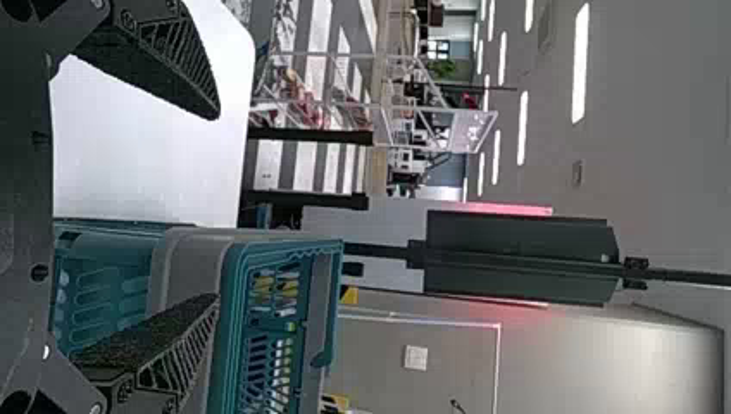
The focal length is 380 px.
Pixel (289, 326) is 0.166m above the table.
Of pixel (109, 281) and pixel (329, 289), pixel (109, 281) is lower.
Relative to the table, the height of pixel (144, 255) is 0.173m.
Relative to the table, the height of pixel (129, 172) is 0.000m.
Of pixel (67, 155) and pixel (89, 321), pixel (67, 155) is lower.
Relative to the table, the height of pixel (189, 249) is 0.207m.
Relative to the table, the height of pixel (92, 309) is 0.118m.
